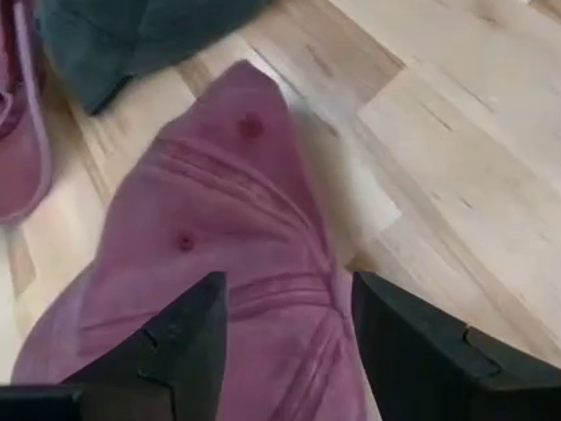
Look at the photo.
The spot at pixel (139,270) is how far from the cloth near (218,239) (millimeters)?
36 millimeters
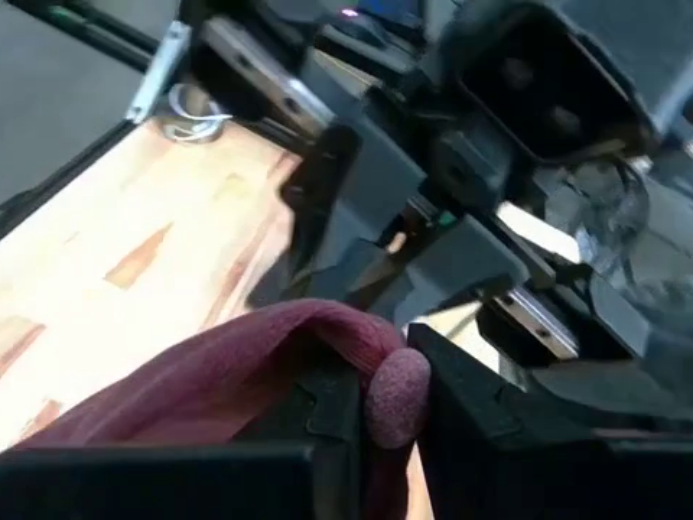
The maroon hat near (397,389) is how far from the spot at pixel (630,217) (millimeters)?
2481 millimeters
